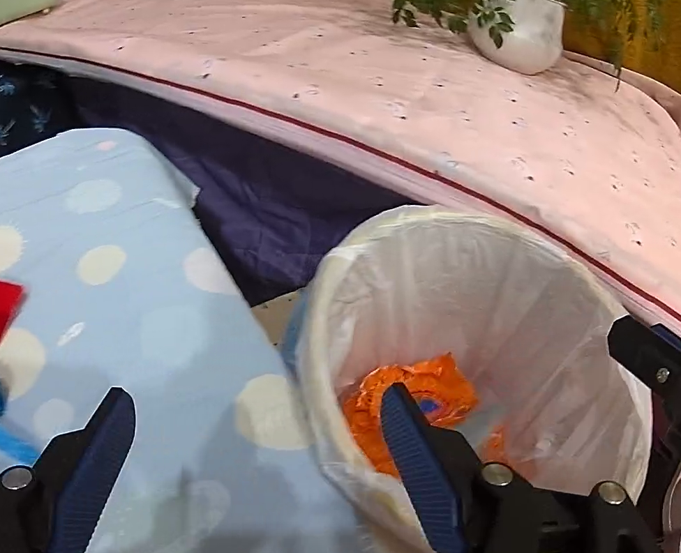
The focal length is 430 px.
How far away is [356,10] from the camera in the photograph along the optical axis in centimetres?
68.6

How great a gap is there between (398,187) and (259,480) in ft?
0.84

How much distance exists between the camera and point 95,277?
0.794 ft

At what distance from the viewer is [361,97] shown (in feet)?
1.24

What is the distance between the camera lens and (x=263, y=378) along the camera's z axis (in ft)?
0.72

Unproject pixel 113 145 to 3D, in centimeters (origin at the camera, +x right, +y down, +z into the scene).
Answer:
(-21.1, -12.7, 35.3)

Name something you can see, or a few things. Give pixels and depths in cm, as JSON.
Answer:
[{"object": "blue dotted cloth", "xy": [142, 326], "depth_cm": 22.6}, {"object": "lined bin", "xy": [519, 270], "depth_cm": 33.9}]

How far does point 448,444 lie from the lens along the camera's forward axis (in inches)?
3.56

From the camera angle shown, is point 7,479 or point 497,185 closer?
point 7,479

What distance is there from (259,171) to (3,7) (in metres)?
0.63

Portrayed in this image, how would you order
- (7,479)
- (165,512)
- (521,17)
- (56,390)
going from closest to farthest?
(7,479) → (165,512) → (56,390) → (521,17)

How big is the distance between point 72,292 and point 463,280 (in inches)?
11.97

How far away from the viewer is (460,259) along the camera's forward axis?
349mm

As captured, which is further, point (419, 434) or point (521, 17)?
point (521, 17)

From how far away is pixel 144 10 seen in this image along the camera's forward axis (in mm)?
593

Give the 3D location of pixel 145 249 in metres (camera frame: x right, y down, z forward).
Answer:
(-0.129, -0.019, 0.265)

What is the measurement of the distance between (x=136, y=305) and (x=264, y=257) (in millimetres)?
501

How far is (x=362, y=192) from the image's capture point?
55.2 cm
